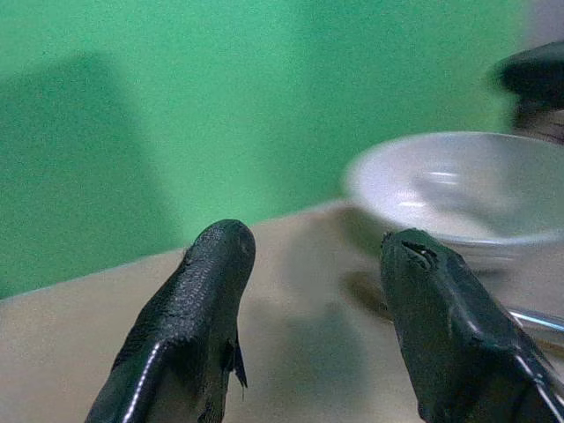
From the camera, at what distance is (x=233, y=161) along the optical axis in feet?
1.144

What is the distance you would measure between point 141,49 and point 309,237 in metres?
0.218

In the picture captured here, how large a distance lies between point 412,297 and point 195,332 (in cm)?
4.7

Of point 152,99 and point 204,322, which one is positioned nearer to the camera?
point 204,322

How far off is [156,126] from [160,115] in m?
0.010

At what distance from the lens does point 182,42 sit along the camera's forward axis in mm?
289

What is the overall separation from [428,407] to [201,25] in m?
0.302

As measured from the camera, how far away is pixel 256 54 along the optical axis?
12.18 inches

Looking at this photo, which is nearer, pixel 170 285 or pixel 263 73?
pixel 170 285

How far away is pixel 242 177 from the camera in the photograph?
0.358 meters

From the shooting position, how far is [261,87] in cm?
32.4

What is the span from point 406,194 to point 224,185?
0.173 meters

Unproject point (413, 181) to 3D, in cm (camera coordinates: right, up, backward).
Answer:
(11.6, 2.7, -32.9)

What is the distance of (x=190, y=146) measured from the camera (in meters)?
0.331

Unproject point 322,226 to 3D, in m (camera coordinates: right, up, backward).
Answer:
(0.037, -0.015, -0.368)

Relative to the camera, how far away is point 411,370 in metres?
0.078

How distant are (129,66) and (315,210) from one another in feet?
0.723

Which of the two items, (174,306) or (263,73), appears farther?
(263,73)

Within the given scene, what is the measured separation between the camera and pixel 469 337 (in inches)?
2.39

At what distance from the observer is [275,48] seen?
31.1 centimetres

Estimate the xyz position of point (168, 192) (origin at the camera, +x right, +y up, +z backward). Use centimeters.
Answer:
(-11.2, 1.8, -34.6)
